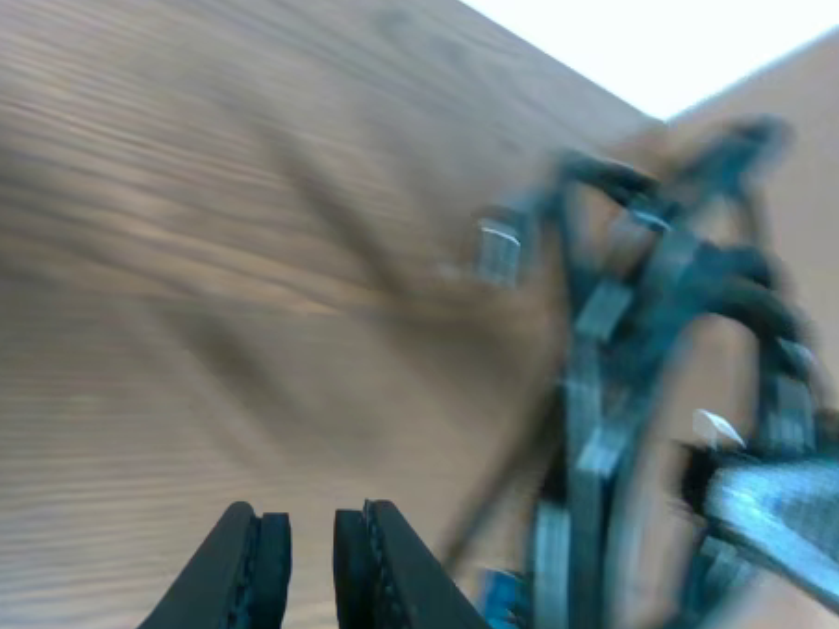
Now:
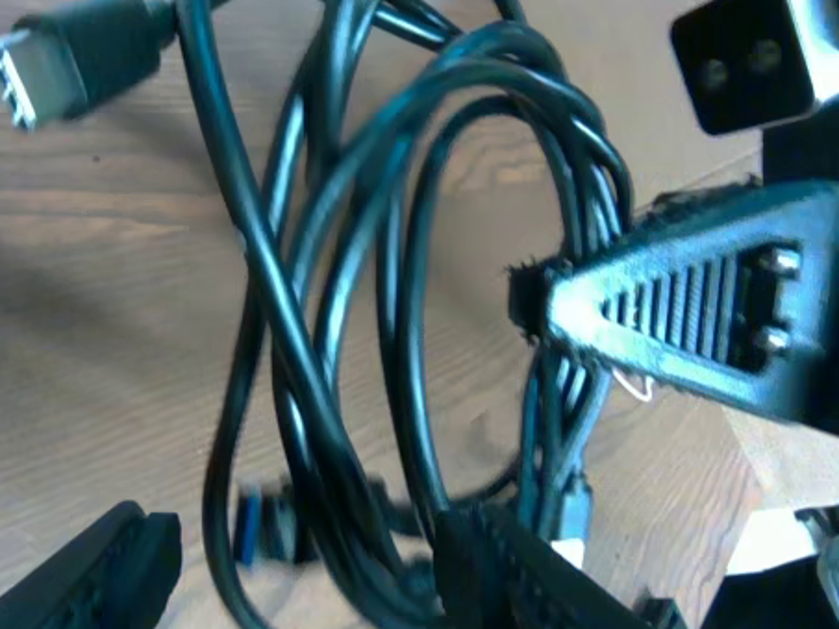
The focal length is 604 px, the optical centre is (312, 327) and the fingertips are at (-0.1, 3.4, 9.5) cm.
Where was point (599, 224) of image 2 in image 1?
[787, 432]
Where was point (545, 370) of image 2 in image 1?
[705, 556]
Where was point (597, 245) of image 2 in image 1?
[776, 445]
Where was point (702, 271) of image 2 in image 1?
out of view
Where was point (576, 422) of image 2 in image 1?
[719, 602]
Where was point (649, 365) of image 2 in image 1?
[812, 575]
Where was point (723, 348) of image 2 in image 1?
out of view
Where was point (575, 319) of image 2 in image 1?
[750, 511]
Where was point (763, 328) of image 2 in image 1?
out of view
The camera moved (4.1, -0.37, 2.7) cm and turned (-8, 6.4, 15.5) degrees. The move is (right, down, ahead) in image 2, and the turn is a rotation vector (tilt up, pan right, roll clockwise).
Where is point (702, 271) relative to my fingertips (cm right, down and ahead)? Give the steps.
Match in image 1: out of view, so can't triangulate
Estimated depth: about 15.2 cm
Right of the camera: about 10.0 cm
Down from the camera: about -1.4 cm
From the fingertips = (right, down, depth) - fingertips = (10.0, -1.4, 15.2) - (-0.1, 3.4, 9.5) = (10.1, -4.8, 5.7) cm
Between the fingers? no
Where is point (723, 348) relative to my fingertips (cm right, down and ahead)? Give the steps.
Match in image 1: out of view, so can't triangulate
Estimated depth: about 15.5 cm
Right of the camera: about 10.7 cm
Down from the camera: about 0.6 cm
From the fingertips = (right, down, depth) - fingertips = (10.7, 0.6, 15.5) - (-0.1, 3.4, 9.5) = (10.8, -2.8, 6.0) cm
Between the fingers? no
